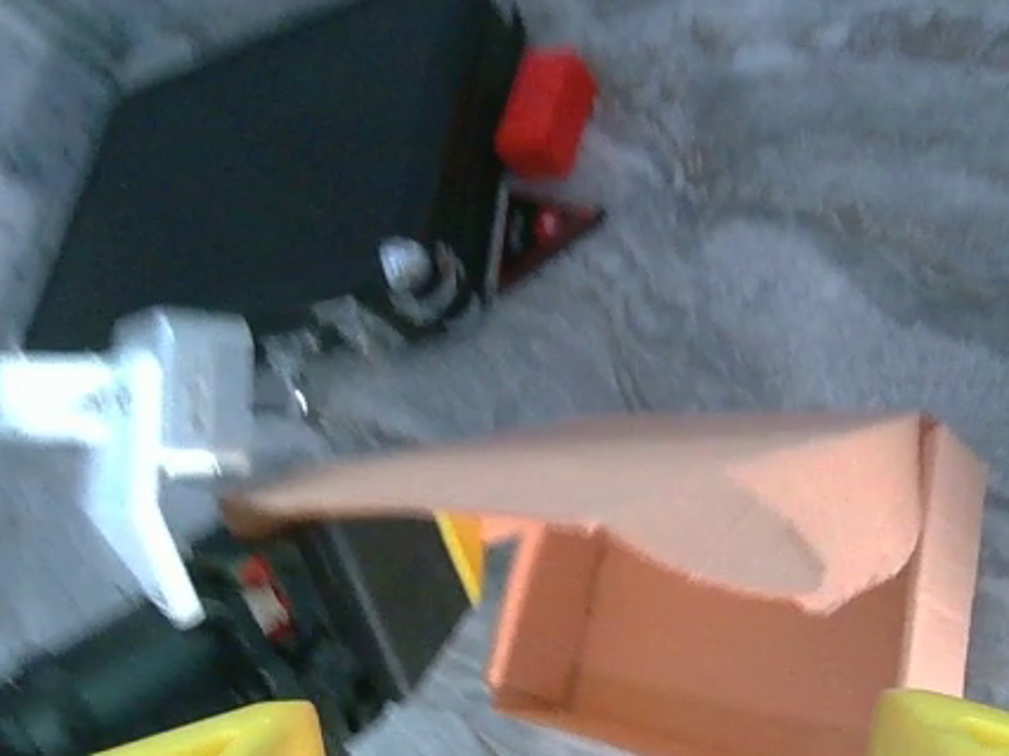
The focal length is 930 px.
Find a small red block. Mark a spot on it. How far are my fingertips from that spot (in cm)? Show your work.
Where the fingertips would meet: pixel (597, 742), depth ≈ 9.3 cm
Small red block: pixel (554, 90), depth ≈ 45.6 cm
Forward = object depth - fingertip depth = 45.6 - 9.3 = 36.3 cm
Right of the fingertips ≈ -1.7 cm
Down from the fingertips ≈ -18.5 cm
Total distance = sqrt(forward^2 + right^2 + down^2) = sqrt(36.3^2 + (-1.7)^2 + (-18.5)^2) = 40.8 cm
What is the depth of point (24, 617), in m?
0.532
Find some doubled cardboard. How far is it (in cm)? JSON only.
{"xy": [754, 617], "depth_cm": 32.9}
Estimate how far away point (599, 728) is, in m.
0.329
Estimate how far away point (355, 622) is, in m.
0.256
